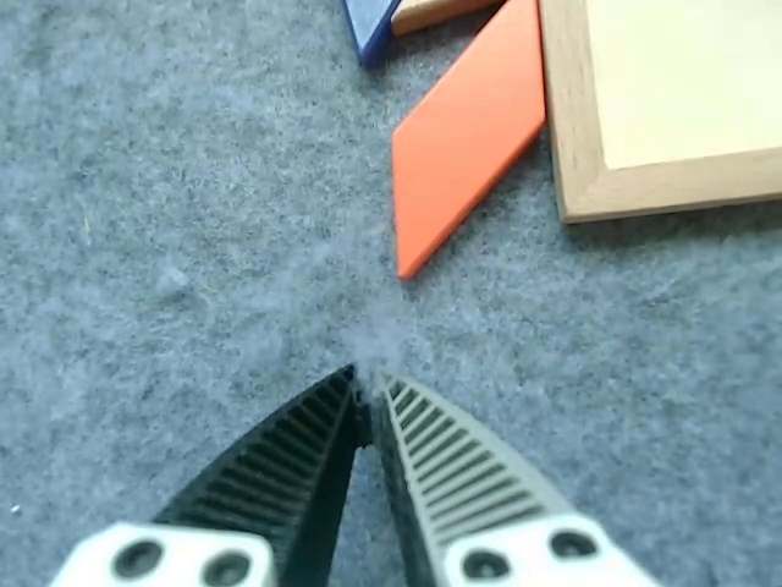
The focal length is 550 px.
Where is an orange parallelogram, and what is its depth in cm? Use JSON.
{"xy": [457, 141], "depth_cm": 12.6}
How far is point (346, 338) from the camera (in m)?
0.14
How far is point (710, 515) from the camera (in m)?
0.12
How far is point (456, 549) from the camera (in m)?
0.07
